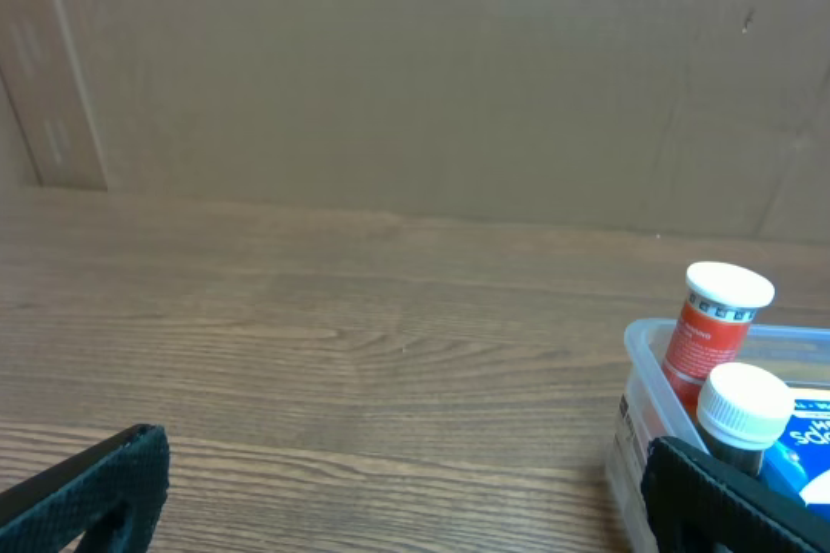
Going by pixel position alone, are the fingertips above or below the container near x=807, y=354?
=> The fingertips appear below the container near x=807, y=354 in the image.
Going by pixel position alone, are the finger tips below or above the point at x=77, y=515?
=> In the 2D image, the finger tips are above the point at x=77, y=515.
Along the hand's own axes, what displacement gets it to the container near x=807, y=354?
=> The gripper should go 21.3 centimetres to the right, 7.8 centimetres down and 14.6 centimetres forward.
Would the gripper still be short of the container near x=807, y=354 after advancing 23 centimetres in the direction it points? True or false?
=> false
